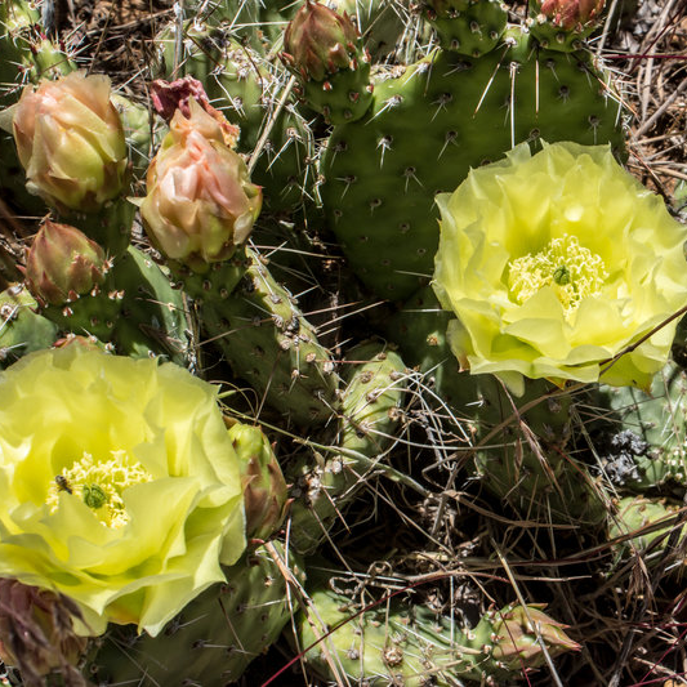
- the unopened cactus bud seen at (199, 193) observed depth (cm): 34.5
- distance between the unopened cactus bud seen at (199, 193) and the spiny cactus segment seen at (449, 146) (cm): 10.2
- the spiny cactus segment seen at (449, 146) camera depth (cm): 42.2
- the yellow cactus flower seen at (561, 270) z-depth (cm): 37.9
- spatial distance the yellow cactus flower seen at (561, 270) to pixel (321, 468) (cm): 10.5
